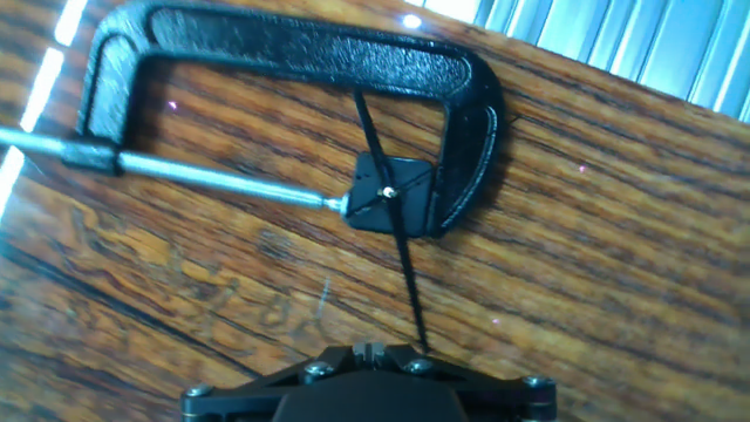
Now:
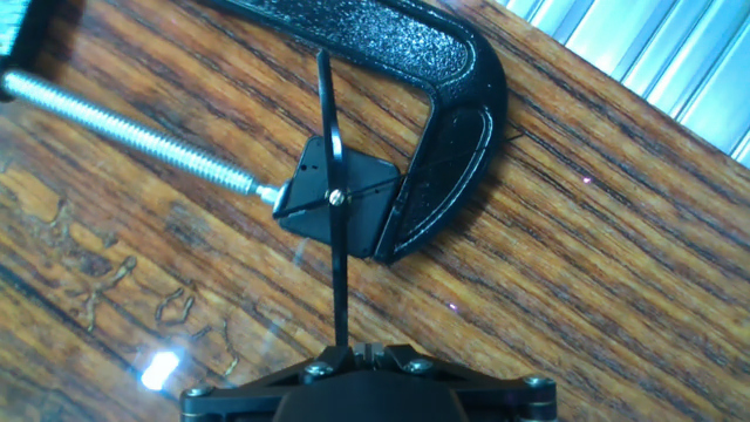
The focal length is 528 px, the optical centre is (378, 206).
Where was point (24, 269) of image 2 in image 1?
[148, 306]
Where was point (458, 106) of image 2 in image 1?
[466, 107]
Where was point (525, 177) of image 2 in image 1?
[530, 151]
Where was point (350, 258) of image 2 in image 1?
[408, 241]
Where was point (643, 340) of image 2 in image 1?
[656, 261]
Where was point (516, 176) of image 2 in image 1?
[523, 151]
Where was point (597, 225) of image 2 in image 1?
[596, 176]
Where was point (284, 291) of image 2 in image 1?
[359, 281]
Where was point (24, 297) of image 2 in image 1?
[151, 329]
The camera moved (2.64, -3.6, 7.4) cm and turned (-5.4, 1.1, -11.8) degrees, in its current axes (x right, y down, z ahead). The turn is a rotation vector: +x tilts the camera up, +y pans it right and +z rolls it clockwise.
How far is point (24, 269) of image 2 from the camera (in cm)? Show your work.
In image 1: (148, 306)
Lens distortion: small
Corrected for the turn = (148, 306) rotated by (5.4, -1.1, 11.8) degrees = (127, 206)
Parallax in x = 127 - 24 = 103 px
Pixels from centre = 127 - 378 = -251 px
Depth = (focal length × move right - pixels from centre × move ahead) / parallax = (528 × 2.64 - (-251) × 7.4) / 103 = (1393.92 - (-1857.4)) / 103 = 3251.32 / 103 = 31.6 cm
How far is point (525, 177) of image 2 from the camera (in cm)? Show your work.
In image 1: (530, 151)
Lens distortion: small
Corrected for the turn = (530, 151) rotated by (5.4, -1.1, 11.8) degrees = (534, 132)
Parallax in y = 132 - 177 = -45 px
Pixels from centre = 132 - 206 = -74 px
Depth = (focal length × move down - pixels from centre × move ahead) / parallax = (528 × (-3.6) - (-74) × 7.4) / (-45) = (-1900.8 - (-547.6)) / (-45) = -1353.2 / (-45) = 30.1 cm
